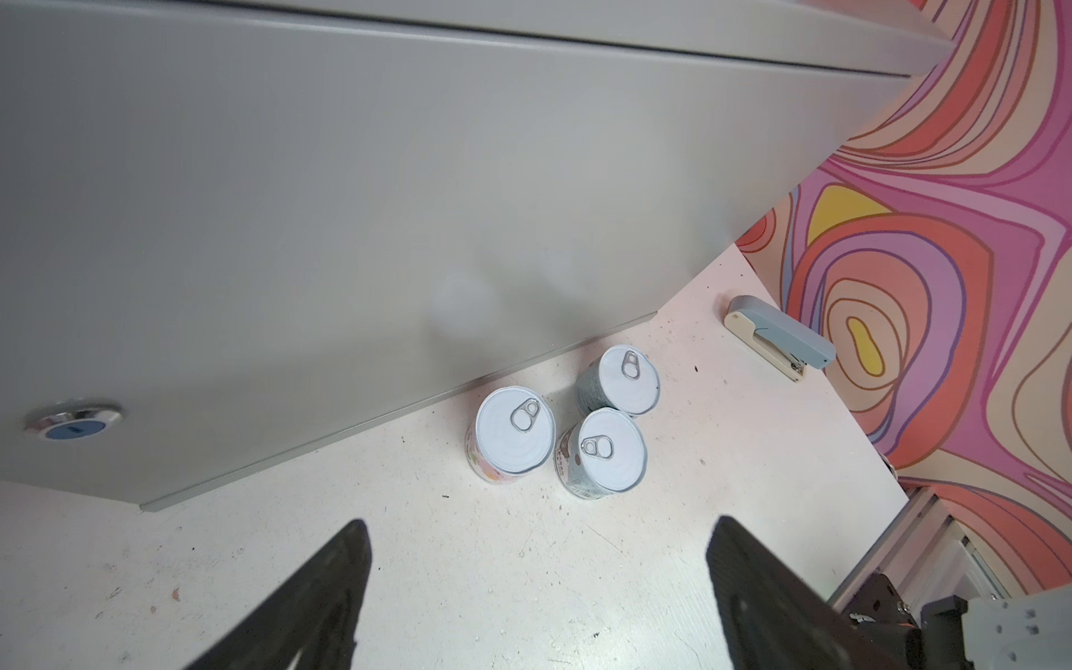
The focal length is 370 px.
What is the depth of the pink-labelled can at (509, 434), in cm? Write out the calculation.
True size ≈ 7.1 cm
Opposite edges: (487, 397), (530, 470)
Size in pixels = √((530 - 487)² + (470 - 397)²) = 85 px
Distance from the camera = focal length · true size / size in pixels = 370 · 7.1 / 85 = 30.9 cm
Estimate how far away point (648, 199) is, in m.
0.227
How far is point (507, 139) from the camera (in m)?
0.137
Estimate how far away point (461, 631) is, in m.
0.309
